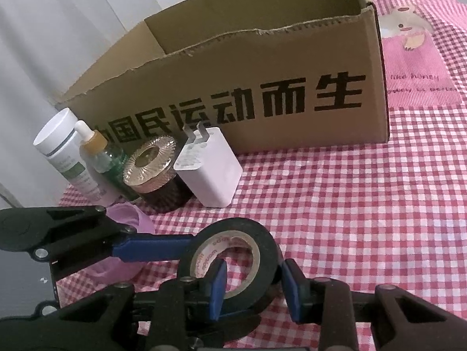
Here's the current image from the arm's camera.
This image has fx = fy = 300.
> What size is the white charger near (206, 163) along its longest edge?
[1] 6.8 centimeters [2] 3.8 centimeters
1
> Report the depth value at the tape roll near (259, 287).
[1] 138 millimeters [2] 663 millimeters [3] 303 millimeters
1
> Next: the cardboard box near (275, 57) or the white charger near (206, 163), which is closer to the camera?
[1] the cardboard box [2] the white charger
1
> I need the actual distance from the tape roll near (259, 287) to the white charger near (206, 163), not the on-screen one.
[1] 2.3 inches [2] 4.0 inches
2
